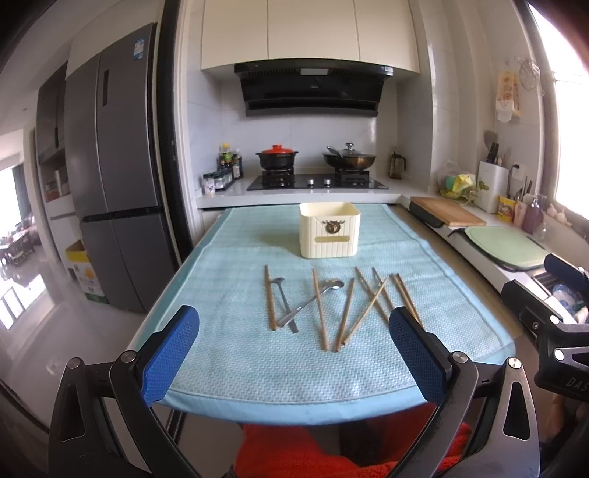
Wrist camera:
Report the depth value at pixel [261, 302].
Approx. 47.9 cm
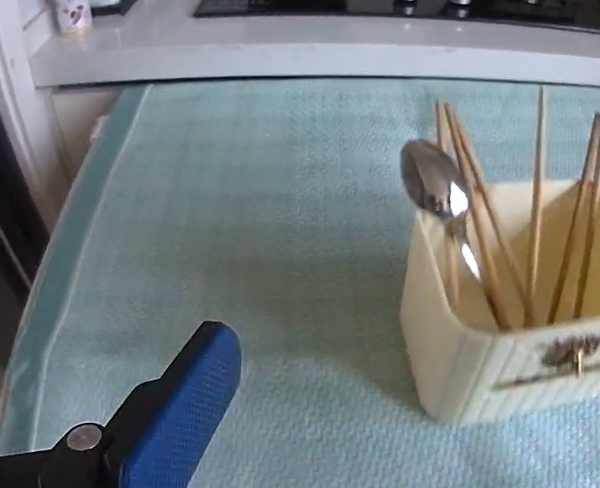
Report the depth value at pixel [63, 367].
Approx. 40.4 cm
